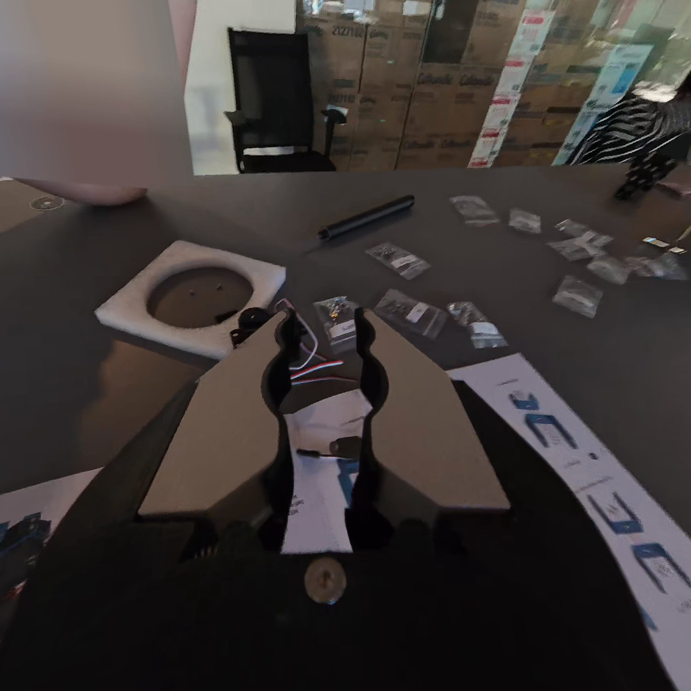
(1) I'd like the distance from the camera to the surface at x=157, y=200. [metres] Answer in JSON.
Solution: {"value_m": 0.40}
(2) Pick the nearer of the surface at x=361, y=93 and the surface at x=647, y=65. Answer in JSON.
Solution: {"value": "surface at x=361, y=93"}
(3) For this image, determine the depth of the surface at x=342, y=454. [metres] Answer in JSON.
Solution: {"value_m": 0.22}
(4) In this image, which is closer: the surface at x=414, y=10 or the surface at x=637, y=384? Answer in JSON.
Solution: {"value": "surface at x=637, y=384"}
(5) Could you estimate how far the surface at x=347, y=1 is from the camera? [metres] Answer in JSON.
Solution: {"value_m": 1.96}
